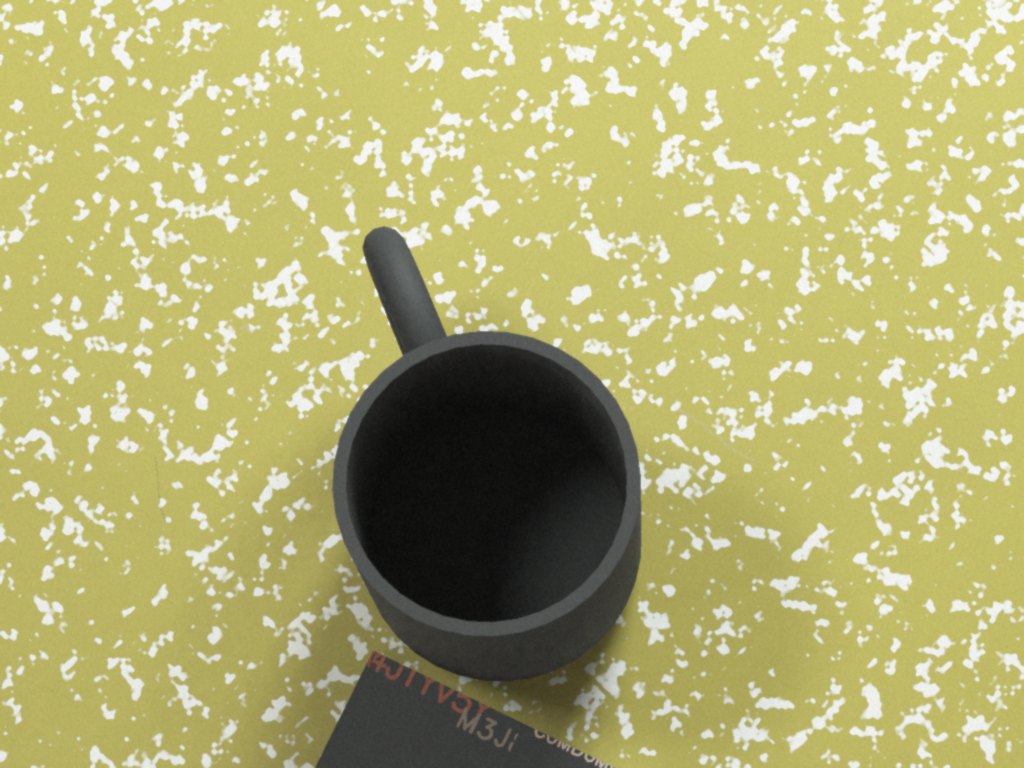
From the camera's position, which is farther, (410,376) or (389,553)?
(389,553)

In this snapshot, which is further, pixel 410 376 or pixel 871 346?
pixel 871 346

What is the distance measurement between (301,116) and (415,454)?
0.089m

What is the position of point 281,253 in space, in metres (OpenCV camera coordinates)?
(-0.056, -0.032, 1.049)

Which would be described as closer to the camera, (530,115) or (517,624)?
(517,624)

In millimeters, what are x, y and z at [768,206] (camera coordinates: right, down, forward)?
(62, -43, 1047)

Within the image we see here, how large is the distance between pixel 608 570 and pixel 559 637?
1.50 inches

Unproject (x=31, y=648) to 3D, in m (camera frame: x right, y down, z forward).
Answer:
(-0.115, 0.063, 1.034)

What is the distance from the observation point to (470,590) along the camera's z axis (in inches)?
40.51

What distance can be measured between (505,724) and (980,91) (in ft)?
0.634

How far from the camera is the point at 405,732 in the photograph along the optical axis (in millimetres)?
1017

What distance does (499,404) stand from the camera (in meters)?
1.025

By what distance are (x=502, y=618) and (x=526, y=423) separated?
4.7cm

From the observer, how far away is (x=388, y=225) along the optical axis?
1.049 meters

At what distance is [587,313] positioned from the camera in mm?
1044

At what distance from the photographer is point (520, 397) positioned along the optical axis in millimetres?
1013

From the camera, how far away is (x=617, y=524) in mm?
1031

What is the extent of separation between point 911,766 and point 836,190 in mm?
141

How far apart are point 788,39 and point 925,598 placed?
0.462 feet

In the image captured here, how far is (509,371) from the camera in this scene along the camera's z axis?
0.981 m

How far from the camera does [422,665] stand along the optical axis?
1.030m
